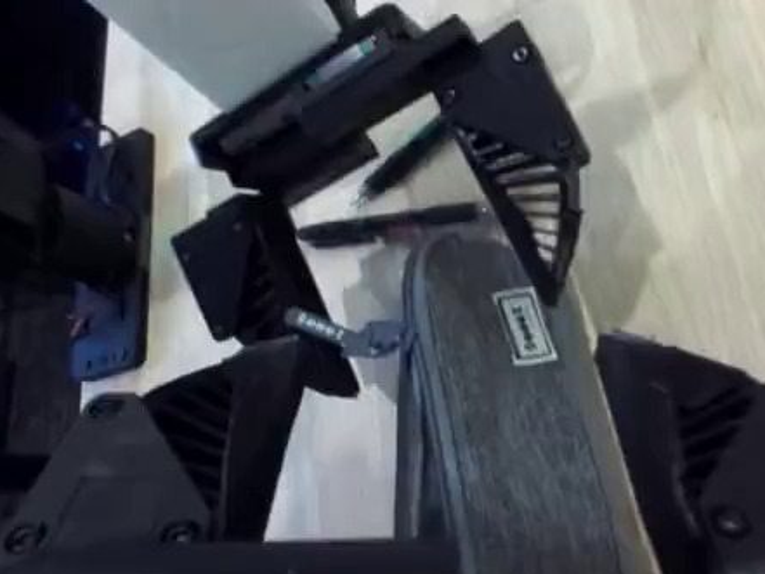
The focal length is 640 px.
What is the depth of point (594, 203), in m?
0.332
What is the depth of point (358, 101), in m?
0.232
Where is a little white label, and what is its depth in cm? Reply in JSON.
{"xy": [516, 302], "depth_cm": 28.9}
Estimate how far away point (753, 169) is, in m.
0.300
